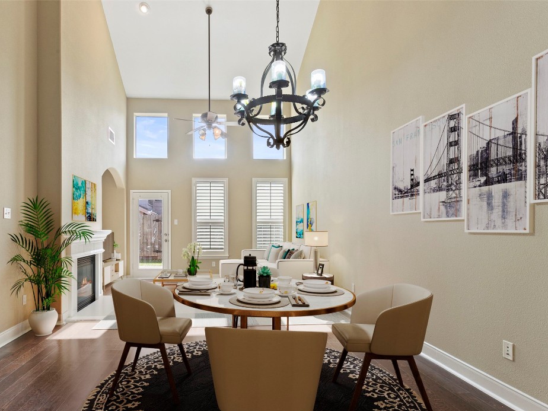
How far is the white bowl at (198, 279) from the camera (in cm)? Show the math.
Edge pixels: (187, 280), (212, 279)
Physical size ≈ 19.1 cm
Size in pixels = sqrt((212 - 187)^2 + (280 - 279)^2) = 25 px
Focal length ≈ 330 px
Distance = focal length * physical size / size in pixels = 330 * 19.1 / 25 = 252.1 cm
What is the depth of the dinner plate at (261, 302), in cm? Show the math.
Edge pixels: (236, 301), (280, 300)
Physical size ≈ 26.7 cm
Size in pixels = sqrt((280 - 236)^2 + (301 - 300)^2) = 44 px
Distance = focal length * physical size / size in pixels = 330 * 26.7 / 44 = 200.2 cm
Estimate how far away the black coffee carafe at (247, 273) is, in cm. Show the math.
Edge pixels: (246, 255), (246, 288)
Physical size ≈ 23.9 cm
Size in pixels = 288 - 255 = 33 px
Distance = focal length * physical size / size in pixels = 330 * 23.9 / 33 = 239.0 cm
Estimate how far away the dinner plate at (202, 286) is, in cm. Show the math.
Edge pixels: (181, 285), (217, 286)
Physical size ≈ 26.5 cm
Size in pixels = sqrt((217 - 181)^2 + (286 - 285)^2) = 36 px
Distance = focal length * physical size / size in pixels = 330 * 26.5 / 36 = 242.9 cm
